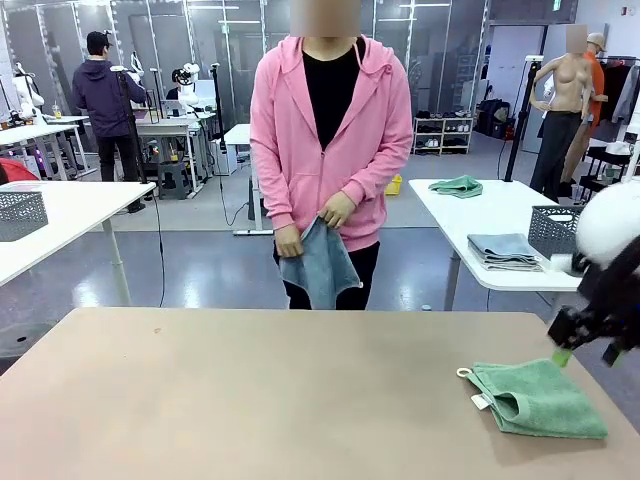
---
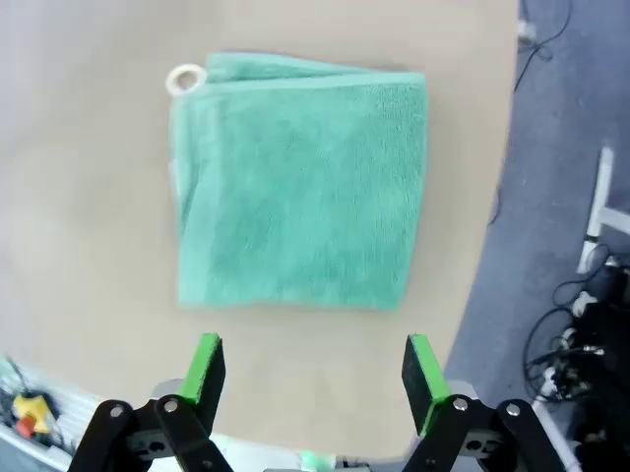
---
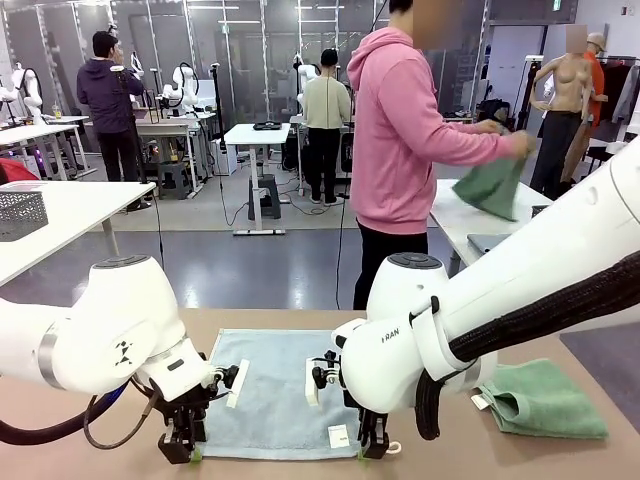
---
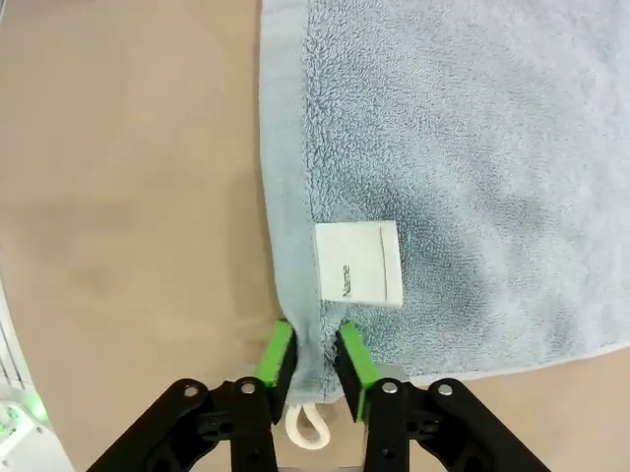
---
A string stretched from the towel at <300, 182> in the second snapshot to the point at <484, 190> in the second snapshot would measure 14.5 centimeters.
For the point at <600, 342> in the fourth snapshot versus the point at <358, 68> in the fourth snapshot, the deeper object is the point at <600, 342> in the fourth snapshot.
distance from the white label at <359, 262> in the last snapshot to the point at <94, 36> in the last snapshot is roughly 15.2 centimeters
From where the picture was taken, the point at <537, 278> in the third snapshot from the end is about 118.6 centimeters away.
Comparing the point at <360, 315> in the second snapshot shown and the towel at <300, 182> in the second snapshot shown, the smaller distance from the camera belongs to the towel at <300, 182> in the second snapshot shown.
